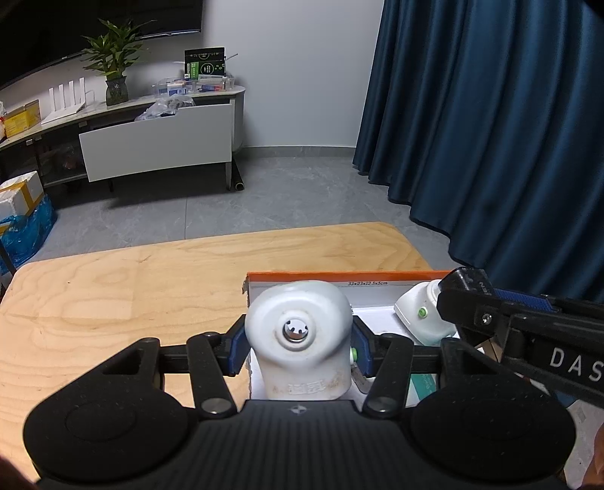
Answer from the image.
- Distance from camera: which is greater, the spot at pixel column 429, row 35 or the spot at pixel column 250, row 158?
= spot at pixel column 250, row 158
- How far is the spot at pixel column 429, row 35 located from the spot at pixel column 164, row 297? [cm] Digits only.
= 133.5
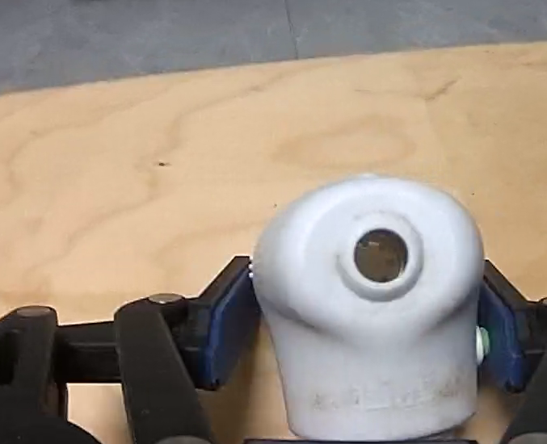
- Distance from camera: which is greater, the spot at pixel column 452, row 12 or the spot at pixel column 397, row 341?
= spot at pixel column 452, row 12
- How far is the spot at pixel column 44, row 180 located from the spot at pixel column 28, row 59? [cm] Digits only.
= 90.2
